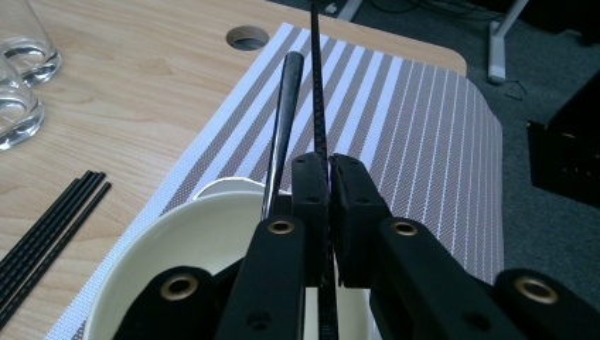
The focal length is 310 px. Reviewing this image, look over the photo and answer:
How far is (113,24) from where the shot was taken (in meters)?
0.355

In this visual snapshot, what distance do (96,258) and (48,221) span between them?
0.155 feet

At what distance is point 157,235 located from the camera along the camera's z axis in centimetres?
16.0

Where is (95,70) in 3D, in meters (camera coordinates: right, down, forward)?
(-0.207, -0.102, 0.310)

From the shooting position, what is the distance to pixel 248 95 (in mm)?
303

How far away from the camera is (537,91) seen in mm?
1332

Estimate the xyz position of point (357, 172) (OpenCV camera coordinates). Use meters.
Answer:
(0.018, 0.001, 0.095)

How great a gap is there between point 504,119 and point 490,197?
115.2cm

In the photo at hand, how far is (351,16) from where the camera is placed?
1519mm

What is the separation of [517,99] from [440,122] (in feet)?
4.221

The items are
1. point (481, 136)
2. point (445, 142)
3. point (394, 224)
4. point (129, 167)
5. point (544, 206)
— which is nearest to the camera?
point (394, 224)

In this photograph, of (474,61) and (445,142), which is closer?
(445,142)

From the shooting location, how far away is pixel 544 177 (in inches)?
41.40

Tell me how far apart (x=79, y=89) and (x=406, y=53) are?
35.1 centimetres

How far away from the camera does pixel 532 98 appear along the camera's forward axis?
4.283ft

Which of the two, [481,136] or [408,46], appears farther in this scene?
[408,46]

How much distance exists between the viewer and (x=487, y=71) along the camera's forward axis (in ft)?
4.512
